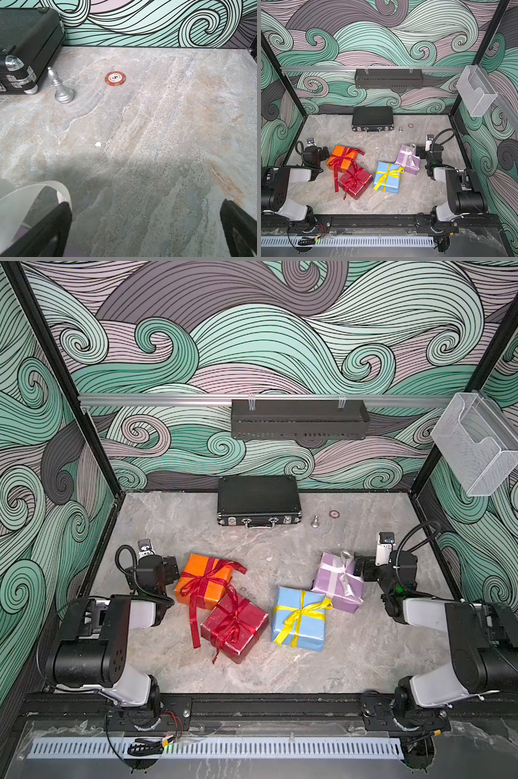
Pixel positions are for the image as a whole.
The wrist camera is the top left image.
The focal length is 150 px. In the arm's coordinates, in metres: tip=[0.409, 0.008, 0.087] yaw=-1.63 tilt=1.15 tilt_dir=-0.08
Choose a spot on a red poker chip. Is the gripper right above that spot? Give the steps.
Red poker chip: pixel (115, 78)
Where the gripper would land: (139, 230)
Gap right in the picture ≈ -0.054 m
Gap up in the picture ≈ 0.238 m
Picture right, in the arm's axes = (cos(yaw), sin(yaw)) = (cos(-1.63), sin(-1.63)) = (-0.059, -0.998)
Picture up, in the arm's axes = (-sin(yaw), cos(yaw)) = (0.998, -0.059)
Move = gap right × picture right + gap up × picture up = -0.054 × (-0.059, -0.998) + 0.238 × (0.998, -0.059) = (0.241, 0.040) m
New position = tip + move = (0.409, 0.008) + (0.241, 0.040) = (0.650, 0.048) m
Distance to move = √(0.241² + 0.040²) = 0.244 m
Lined up (within 0.02 m)? 0.244 ≥ 0.02, so no
